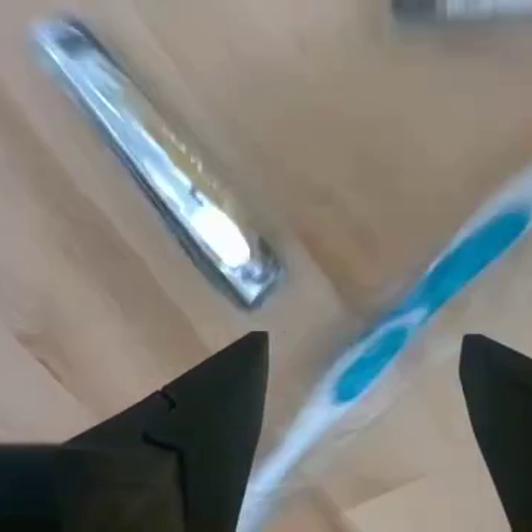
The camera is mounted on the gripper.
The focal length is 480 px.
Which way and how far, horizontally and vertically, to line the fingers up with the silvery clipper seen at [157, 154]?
Left by 5.2 cm, then up by 4.1 cm

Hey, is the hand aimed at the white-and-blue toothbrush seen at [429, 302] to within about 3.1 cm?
Yes

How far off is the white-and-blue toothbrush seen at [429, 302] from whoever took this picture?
13.0 cm

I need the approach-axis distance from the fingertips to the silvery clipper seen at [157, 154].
2.3 cm

